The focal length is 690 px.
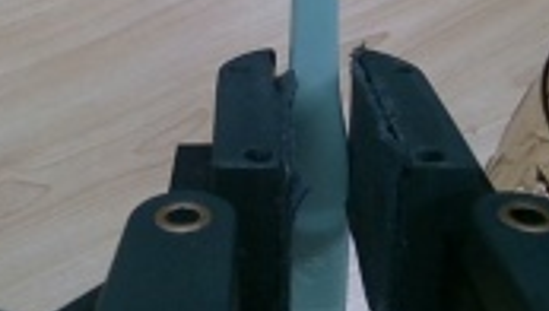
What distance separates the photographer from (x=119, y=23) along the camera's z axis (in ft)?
1.07

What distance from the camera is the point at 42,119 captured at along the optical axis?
11.66 inches

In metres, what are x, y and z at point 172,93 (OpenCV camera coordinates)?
(-0.046, -0.028, 0.308)

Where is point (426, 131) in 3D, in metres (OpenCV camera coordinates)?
(0.018, -0.003, 0.084)

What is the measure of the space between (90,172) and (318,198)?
7.93 inches

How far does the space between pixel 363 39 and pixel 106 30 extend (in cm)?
12.4

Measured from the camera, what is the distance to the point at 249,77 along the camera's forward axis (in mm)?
97

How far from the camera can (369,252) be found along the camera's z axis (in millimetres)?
92

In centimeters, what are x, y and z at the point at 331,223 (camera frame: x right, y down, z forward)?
(0.8, 1.0, 10.3)

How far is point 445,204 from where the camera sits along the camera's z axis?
3.12 inches

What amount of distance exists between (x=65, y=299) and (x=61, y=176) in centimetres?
5.2

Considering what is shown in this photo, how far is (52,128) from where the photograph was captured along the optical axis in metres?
0.29

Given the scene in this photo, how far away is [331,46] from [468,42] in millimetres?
255

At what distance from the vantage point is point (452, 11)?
344 millimetres

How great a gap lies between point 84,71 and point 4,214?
0.243 ft

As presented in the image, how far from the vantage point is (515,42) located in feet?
1.10

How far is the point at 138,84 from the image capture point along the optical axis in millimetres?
309

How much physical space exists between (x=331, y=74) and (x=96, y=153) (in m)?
0.21
